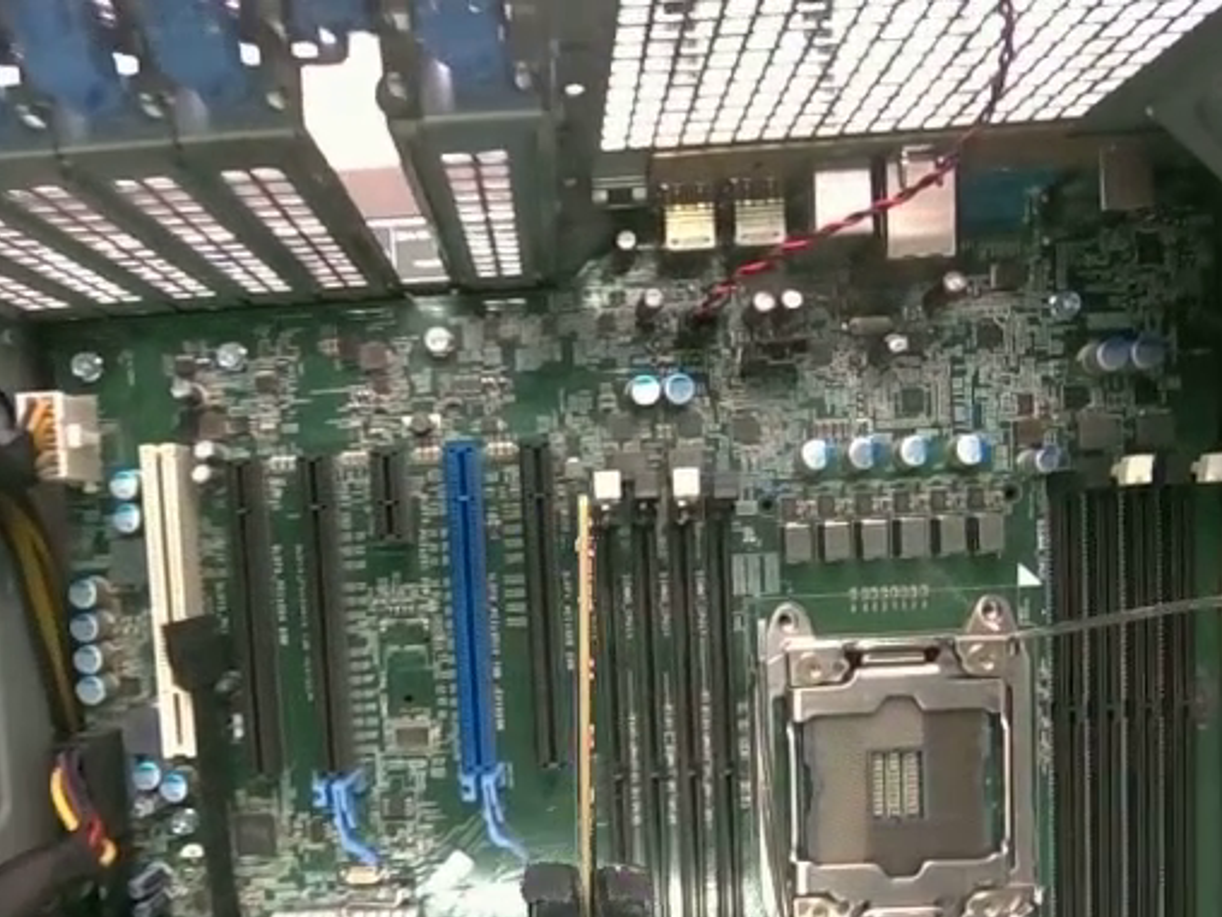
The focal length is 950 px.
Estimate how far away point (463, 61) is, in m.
0.145
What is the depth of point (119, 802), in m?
0.264
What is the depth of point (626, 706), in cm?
26.5
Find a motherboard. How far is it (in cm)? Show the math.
Location: (645, 571)
Opposite edges: (76, 658), (1218, 636)
Apparent size = sqrt((1218 - 76)**2 + (658 - 636)**2) = 1142 px
Actual size ~ 31.7 cm
Depth = focal length * actual size / apparent size = 950 * 31.7 / 1142 = 26.4 cm
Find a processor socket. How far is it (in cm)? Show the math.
Location: (891, 740)
Opposite edges: (755, 786), (1032, 776)
Apparent size = sqrt((1032 - 755)**2 + (786 - 776)**2) = 277 px
Actual size ~ 7.7 cm
Depth = focal length * actual size / apparent size = 950 * 7.7 / 277 = 26.4 cm
